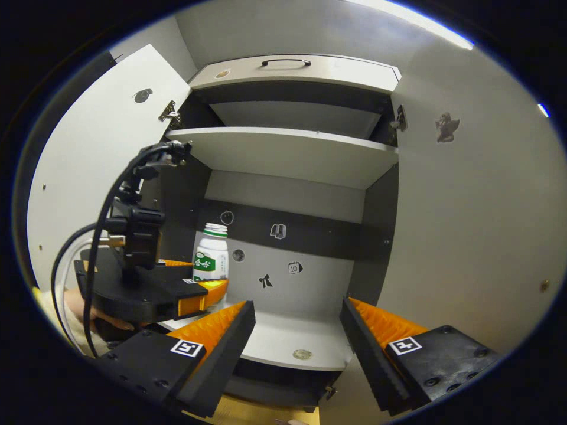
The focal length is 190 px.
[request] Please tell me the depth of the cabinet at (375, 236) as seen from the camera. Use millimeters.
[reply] around 345 millimetres
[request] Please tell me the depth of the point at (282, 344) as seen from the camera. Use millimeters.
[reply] around 304 millimetres
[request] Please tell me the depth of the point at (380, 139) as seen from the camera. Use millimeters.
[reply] around 362 millimetres
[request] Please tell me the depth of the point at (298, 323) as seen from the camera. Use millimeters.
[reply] around 420 millimetres
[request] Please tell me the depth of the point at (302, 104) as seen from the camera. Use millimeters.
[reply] around 389 millimetres
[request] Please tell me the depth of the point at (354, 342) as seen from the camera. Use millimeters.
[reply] around 88 millimetres
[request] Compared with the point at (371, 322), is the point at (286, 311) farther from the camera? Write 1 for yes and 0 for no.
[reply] 1
